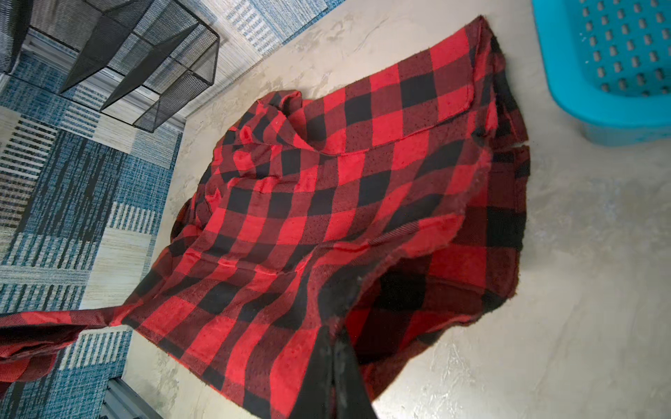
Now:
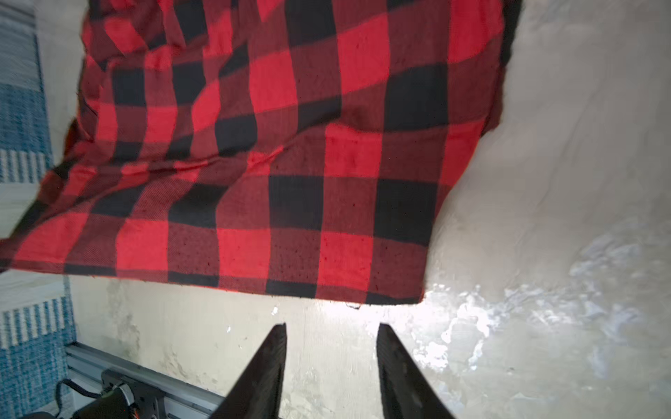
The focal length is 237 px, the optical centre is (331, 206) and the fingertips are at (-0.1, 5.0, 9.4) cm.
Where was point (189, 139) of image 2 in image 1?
[270, 247]
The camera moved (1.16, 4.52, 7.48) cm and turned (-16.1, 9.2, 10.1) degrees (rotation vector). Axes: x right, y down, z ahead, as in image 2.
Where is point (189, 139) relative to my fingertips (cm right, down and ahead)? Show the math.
In image 1: (270, 247)
Lens distortion: small, but non-square pixels can throw off triangulation
Estimated depth ~ 24.8 cm
Right of the camera ~ -15.0 cm
Down from the camera ~ -6.7 cm
Offset = (right, down, depth) - fingertips = (-15.0, -6.7, 24.8) - (-0.1, 5.0, 9.4) = (-14.9, -11.7, 15.4) cm
Between the fingers? no
